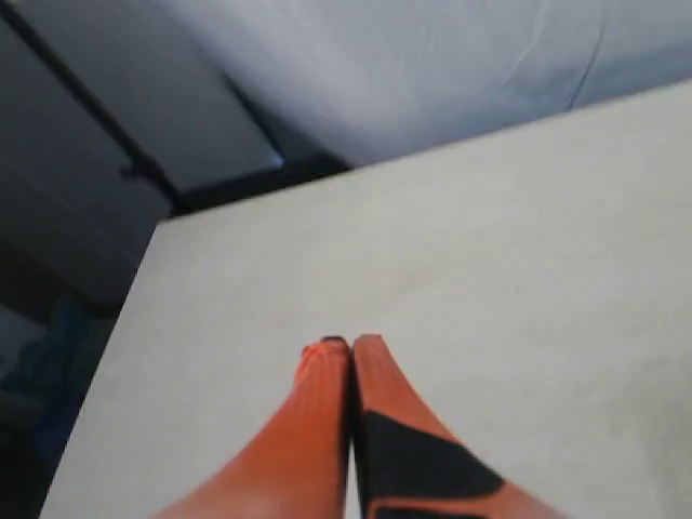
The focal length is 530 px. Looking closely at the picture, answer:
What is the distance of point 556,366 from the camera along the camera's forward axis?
424 mm

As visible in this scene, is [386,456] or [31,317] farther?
[31,317]

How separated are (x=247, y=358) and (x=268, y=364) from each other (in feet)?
0.102

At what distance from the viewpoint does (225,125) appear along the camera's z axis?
1114 mm

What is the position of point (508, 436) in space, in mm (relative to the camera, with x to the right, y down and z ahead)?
(123, 151, 404)

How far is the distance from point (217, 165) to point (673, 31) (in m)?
0.889

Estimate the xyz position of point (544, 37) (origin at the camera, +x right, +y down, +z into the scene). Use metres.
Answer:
(0.226, -0.224, 0.606)

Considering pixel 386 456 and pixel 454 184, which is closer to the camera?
pixel 386 456

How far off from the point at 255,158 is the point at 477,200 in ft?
2.310

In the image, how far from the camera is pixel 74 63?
39.98 inches

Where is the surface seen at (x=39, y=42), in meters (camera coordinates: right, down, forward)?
(-0.383, -0.242, 0.676)

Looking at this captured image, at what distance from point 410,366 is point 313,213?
26.1 cm

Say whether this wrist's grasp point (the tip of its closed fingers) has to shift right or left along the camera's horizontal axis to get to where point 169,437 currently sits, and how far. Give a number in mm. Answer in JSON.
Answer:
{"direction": "left", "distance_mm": 174}

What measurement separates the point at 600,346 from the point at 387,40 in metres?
0.397

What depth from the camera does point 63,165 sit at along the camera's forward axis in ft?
4.074

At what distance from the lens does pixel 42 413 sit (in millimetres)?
1643

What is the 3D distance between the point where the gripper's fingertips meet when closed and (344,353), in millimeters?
17

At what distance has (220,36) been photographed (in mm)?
652

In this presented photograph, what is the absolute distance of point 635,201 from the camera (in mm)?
496

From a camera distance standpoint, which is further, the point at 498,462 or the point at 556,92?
the point at 556,92

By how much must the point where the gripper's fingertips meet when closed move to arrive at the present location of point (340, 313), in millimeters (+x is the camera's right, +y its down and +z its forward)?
(-6, 48, 426)

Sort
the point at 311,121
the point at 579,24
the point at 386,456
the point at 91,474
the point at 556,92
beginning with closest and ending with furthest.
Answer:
1. the point at 386,456
2. the point at 91,474
3. the point at 579,24
4. the point at 556,92
5. the point at 311,121

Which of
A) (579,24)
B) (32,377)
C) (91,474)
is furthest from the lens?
(32,377)

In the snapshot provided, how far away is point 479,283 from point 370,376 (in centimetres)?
42.6

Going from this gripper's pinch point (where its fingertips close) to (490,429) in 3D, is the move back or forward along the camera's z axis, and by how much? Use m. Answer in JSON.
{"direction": "forward", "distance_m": 0.292}

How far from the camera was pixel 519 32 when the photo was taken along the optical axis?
603 mm

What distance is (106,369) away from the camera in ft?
2.070
